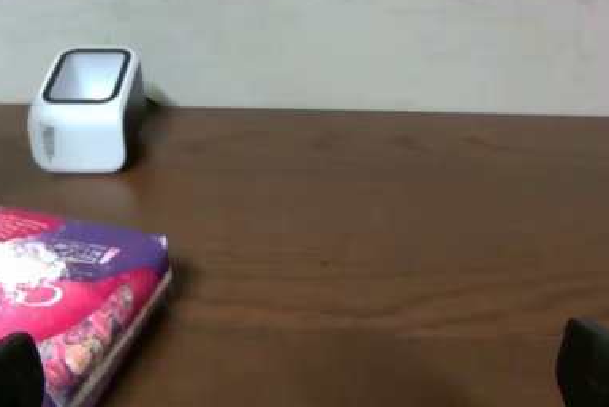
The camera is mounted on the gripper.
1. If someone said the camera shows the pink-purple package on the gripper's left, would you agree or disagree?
agree
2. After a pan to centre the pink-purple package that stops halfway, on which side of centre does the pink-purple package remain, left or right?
left
